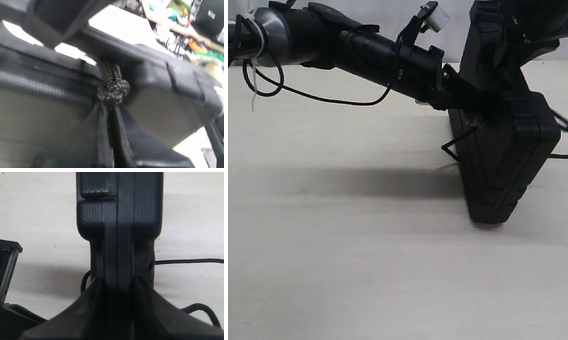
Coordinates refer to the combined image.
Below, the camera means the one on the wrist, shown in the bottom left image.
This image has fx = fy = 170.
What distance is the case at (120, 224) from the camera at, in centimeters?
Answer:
It's 10.5 centimeters away.
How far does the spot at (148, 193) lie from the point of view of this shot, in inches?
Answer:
The camera is 4.1 inches from the spot at (148, 193).
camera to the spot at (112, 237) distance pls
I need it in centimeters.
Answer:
Its depth is about 10.6 centimeters.
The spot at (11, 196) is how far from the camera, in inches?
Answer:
Close to 13.7 inches.
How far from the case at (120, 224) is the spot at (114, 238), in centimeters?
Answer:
Roughly 0.9 centimeters.
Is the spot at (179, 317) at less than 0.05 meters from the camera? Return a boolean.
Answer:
false
